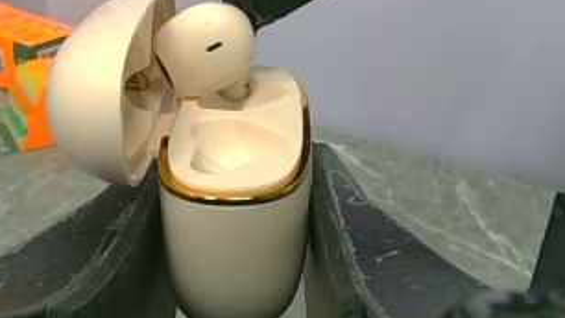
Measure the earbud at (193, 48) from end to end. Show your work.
True span ≈ 1.7 cm
Edge pixels: (153, 46), (253, 53)
Span in the image = √((253 - 153)² + (53 - 46)²) = 100 px
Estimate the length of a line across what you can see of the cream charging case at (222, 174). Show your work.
True span ≈ 5.2 cm
Edge pixels: (98, 8), (299, 275)
Span in the image = √((299 - 98)² + (275 - 8)²) = 334 px
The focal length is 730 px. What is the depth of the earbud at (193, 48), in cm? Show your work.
Distance = focal length × true span / span in the image = 730 × 1.7 / 100 = 12.4 cm
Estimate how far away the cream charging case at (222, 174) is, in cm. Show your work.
Distance = focal length × true span / span in the image = 730 × 5.2 / 334 = 11.4 cm
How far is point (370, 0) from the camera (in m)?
0.77
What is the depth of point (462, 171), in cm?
71.8
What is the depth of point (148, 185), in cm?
11.4
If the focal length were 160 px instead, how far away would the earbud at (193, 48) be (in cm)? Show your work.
Distance = focal length × true span / span in the image = 160 × 1.7 / 100 = 2.7 cm
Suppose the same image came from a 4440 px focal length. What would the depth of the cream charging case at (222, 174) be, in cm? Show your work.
Distance = focal length × true span / span in the image = 4440 × 5.2 / 334 = 69.1 cm
